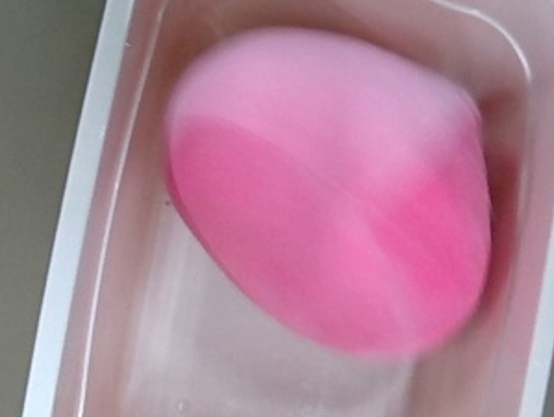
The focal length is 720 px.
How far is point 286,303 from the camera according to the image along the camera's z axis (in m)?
0.370

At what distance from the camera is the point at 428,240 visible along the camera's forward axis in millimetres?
348

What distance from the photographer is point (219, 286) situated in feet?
1.500

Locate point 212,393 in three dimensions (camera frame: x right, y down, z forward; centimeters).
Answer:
(-4.1, 11.7, 44.8)

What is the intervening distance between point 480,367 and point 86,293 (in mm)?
208

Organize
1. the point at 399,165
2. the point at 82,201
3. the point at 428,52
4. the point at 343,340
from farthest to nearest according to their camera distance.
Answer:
the point at 428,52 > the point at 343,340 > the point at 399,165 > the point at 82,201

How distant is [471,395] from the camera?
1.254 ft

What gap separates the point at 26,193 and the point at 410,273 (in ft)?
0.829

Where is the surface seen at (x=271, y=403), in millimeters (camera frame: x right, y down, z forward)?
(-4, 124, 449)

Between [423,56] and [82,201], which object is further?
[423,56]

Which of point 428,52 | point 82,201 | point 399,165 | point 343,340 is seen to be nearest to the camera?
point 82,201

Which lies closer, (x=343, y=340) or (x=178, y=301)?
(x=343, y=340)

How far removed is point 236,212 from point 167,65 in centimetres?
9.8

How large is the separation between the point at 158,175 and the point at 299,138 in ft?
0.421

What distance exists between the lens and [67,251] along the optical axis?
0.317m

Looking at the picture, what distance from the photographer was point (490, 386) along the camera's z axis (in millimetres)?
363

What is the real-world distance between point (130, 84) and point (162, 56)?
5.0 centimetres

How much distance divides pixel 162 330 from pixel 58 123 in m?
0.145

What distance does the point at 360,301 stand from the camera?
355mm

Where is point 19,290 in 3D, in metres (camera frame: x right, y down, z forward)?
(-0.161, 0.052, 0.460)

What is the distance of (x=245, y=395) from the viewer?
448mm

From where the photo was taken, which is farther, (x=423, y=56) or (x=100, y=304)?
(x=423, y=56)

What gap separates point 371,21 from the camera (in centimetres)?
42.2
